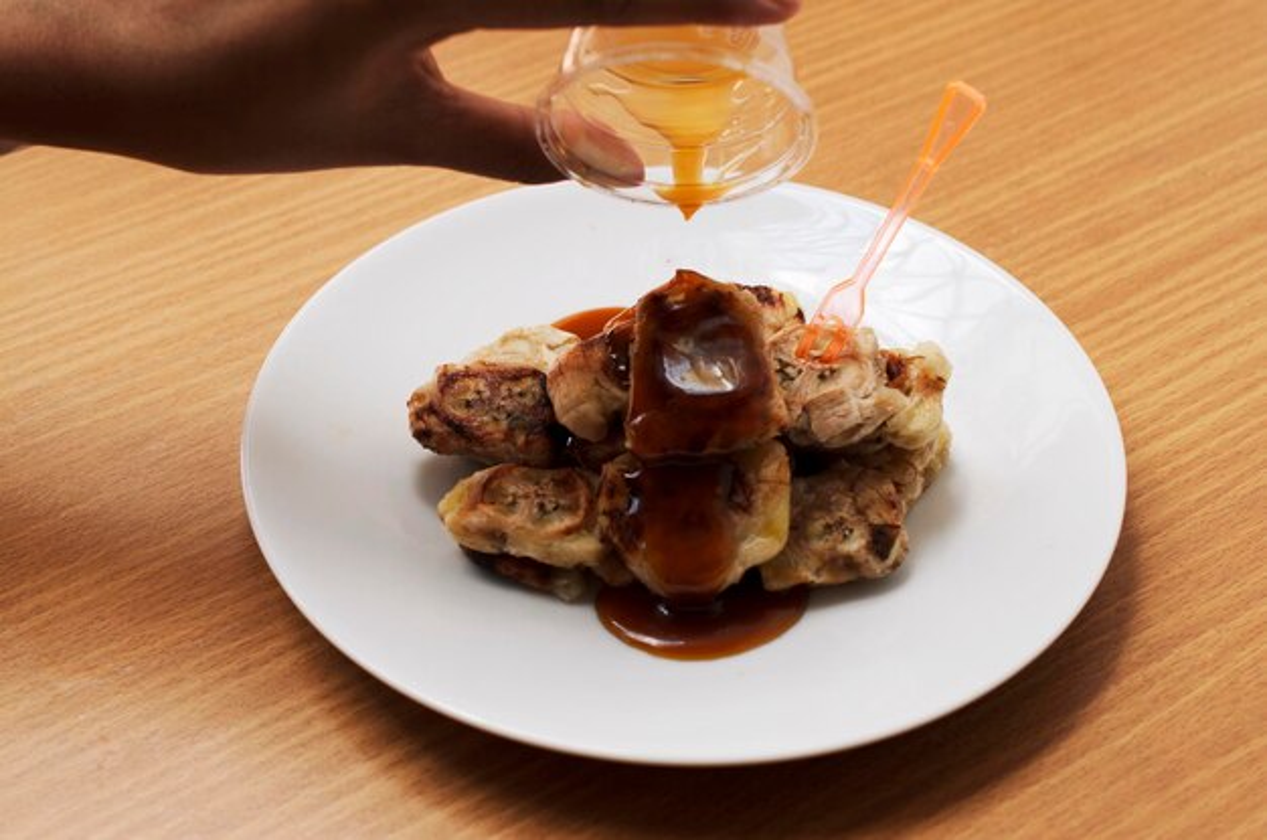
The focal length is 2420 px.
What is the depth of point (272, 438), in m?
0.642
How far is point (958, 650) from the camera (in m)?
0.583
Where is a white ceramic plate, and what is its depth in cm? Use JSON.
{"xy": [559, 652], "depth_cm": 59.0}
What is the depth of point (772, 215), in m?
0.737
